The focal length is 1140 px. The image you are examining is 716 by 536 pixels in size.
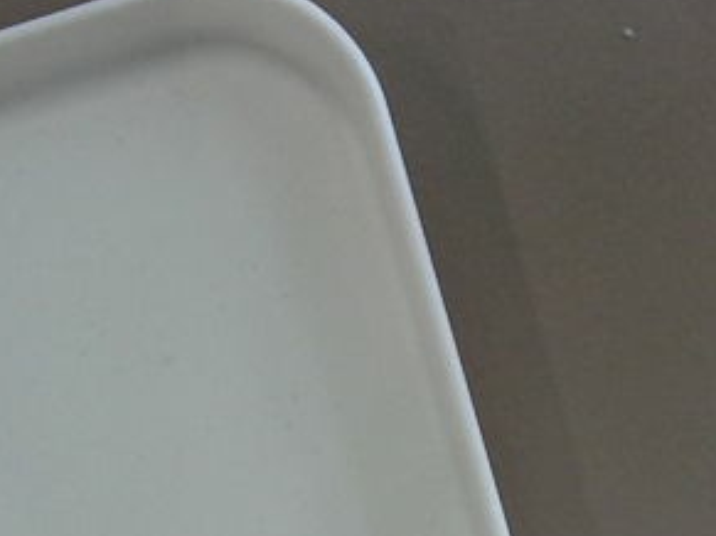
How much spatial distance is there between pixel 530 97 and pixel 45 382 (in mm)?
112

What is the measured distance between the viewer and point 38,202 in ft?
0.757

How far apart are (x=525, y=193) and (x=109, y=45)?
0.283ft

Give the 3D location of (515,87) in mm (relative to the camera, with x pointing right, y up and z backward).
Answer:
(31, 35, -224)

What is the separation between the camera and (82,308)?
229mm

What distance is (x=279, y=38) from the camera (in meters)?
0.223

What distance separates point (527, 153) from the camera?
0.733 ft

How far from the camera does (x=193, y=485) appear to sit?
8.86 inches

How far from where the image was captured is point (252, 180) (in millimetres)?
227

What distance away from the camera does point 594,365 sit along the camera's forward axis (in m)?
0.220

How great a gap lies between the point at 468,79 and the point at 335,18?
1.14 inches

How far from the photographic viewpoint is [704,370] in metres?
0.218

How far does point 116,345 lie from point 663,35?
0.123 m

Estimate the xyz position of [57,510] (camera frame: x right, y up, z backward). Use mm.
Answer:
(-61, -49, -227)

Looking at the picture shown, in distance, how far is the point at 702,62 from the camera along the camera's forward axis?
8.70 inches

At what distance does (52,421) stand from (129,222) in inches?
1.69

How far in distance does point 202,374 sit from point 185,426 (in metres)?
0.011

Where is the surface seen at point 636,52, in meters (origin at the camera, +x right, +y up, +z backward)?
(0.054, 0.041, -0.222)
